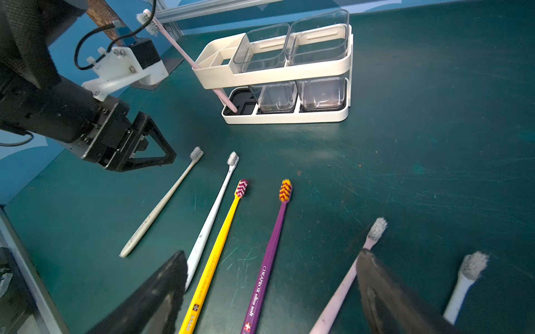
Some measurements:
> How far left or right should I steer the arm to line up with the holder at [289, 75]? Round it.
From here, 1 in to the right.
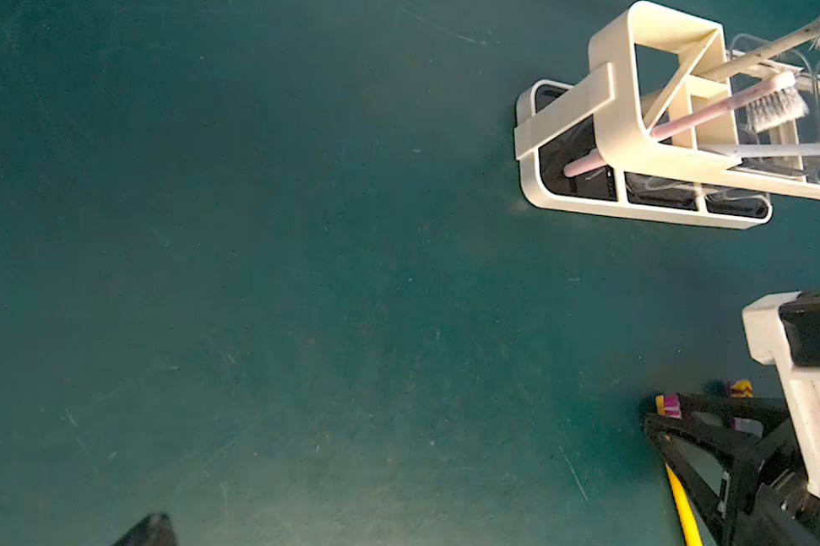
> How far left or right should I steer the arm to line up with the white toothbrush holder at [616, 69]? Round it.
From here, 3 in to the right.
